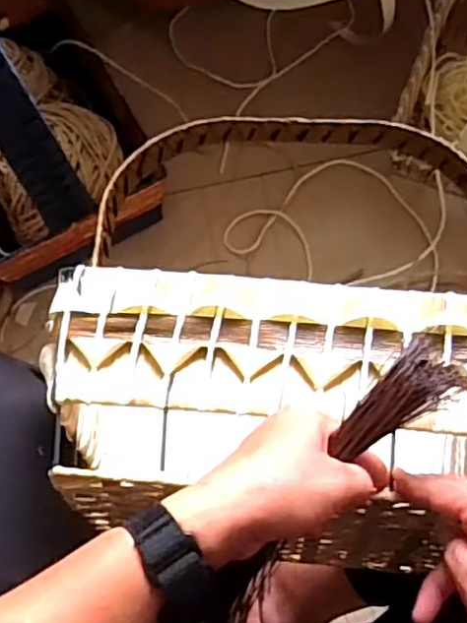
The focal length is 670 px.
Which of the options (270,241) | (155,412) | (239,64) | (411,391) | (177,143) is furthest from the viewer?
(239,64)

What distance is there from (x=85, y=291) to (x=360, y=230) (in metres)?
0.65

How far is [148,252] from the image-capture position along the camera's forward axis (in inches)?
40.03

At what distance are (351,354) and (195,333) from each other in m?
0.11

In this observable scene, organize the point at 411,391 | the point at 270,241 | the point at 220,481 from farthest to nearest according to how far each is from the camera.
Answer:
the point at 270,241 > the point at 411,391 > the point at 220,481

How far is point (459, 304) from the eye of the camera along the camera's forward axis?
475mm

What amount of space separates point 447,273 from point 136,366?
0.67 meters

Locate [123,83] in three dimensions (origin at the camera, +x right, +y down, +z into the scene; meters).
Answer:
(-0.153, -0.318, 0.941)

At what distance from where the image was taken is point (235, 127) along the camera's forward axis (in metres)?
0.72

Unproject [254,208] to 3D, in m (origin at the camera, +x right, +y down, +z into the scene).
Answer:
(0.033, -0.161, 1.047)

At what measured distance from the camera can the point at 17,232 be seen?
37.62 inches

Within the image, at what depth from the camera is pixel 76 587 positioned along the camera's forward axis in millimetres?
309

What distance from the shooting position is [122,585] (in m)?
0.31

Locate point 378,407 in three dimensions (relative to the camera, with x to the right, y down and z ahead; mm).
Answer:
(83, 55, 381)

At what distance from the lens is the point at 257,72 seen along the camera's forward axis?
44.99 inches

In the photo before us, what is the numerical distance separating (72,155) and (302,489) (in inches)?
26.34

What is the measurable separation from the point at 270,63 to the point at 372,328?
2.592 feet

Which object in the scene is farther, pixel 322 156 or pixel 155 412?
pixel 322 156

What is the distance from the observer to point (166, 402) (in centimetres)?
44.9

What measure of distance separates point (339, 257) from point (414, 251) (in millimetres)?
115

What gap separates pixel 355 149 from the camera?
40.78 inches

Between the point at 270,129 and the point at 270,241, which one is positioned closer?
the point at 270,129

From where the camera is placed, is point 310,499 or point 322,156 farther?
point 322,156
